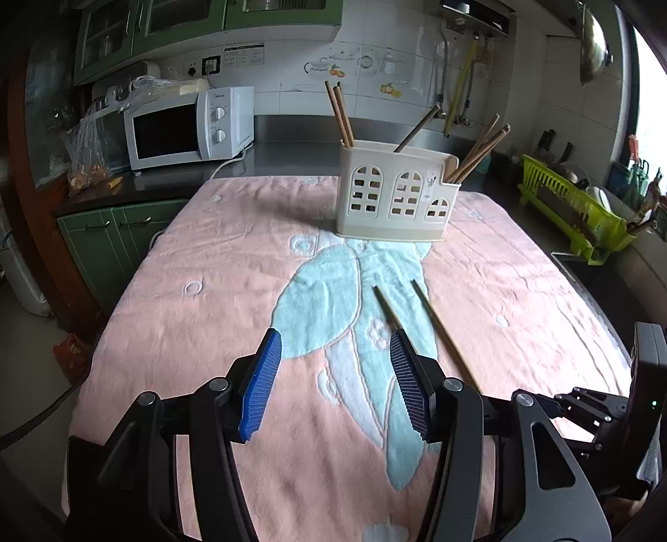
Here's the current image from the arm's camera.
* **the spot at pixel (182, 96) range from camera:** 21.9 inches
* **the spot at pixel (275, 274) camera distance:** 12.6 inches
* **distance from the spot at pixel (153, 319) to the spot at pixel (343, 409):** 9.1 inches
* **the spot at pixel (254, 291) distance from viewpoint:** 11.6 inches
* **the spot at pixel (520, 294) depth value:** 12.9 inches
* **the spot at pixel (153, 319) z distance from camera:** 9.5 inches
